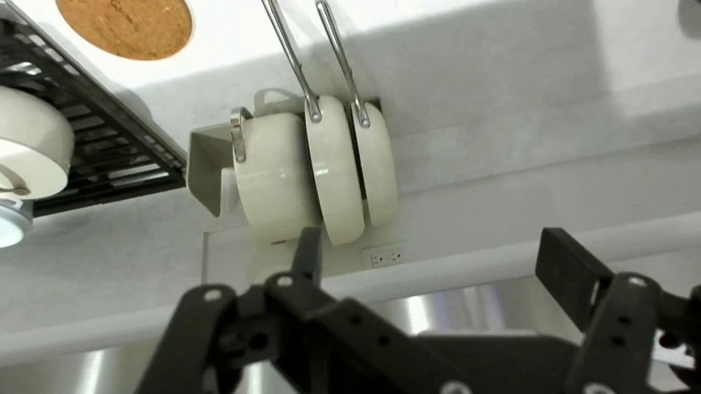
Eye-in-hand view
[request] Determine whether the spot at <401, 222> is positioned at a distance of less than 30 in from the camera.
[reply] No.
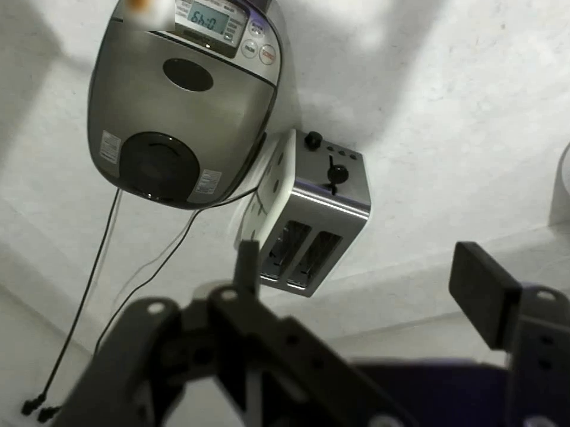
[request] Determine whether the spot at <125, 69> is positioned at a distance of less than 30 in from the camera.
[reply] Yes.
